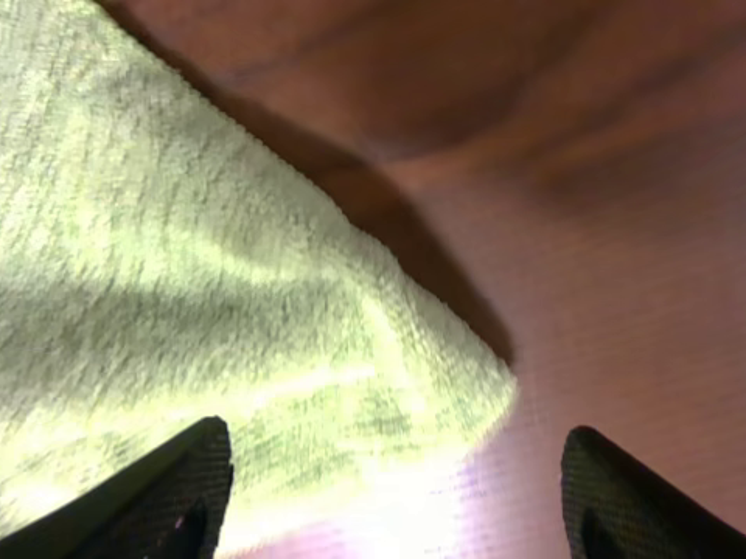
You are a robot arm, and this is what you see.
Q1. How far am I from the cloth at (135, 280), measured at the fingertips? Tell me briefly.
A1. My estimate: 8.9 cm.

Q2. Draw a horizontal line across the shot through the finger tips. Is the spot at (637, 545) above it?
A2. No.

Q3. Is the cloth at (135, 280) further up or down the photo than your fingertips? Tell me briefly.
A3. In the photo, the cloth at (135, 280) appears further up.

